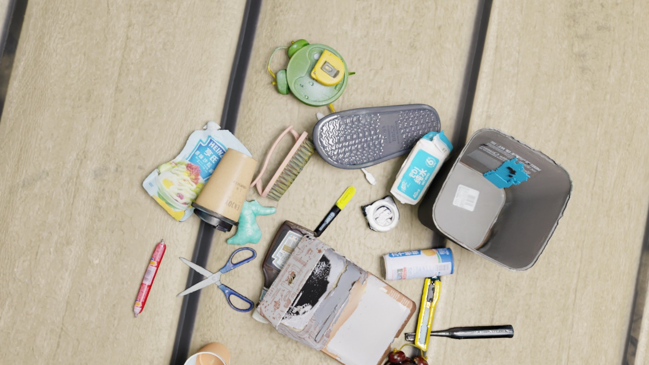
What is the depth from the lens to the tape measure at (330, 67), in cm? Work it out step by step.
Edge pixels: (338, 56), (320, 84)
Physical span across the view ≈ 6.0 cm
Apparent span = √((338 - 320)² + (84 - 56)²) = 33 px
Focal length ≈ 530 px
Depth = focal length · physical span / apparent span = 530 · 6.0 / 33 = 96.4 cm
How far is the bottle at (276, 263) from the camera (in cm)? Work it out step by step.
Edge pixels: (301, 225), (252, 317)
Physical span across the view ≈ 19.7 cm
Apparent span = √((301 - 252)² + (317 - 225)²) = 104 px
Depth = focal length · physical span / apparent span = 530 · 19.7 / 104 = 100.4 cm
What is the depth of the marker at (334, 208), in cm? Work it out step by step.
Edge pixels: (354, 186), (315, 236)
Physical span across the view ≈ 12.3 cm
Apparent span = √((354 - 315)² + (236 - 186)²) = 63 px
Depth = focal length · physical span / apparent span = 530 · 12.3 / 63 = 103.5 cm
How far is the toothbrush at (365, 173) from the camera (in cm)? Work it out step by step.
Edge pixels: (316, 112), (375, 185)
Physical span across the view ≈ 18.3 cm
Apparent span = √((375 - 316)² + (185 - 112)²) = 94 px
Depth = focal length · physical span / apparent span = 530 · 18.3 / 94 = 103.2 cm
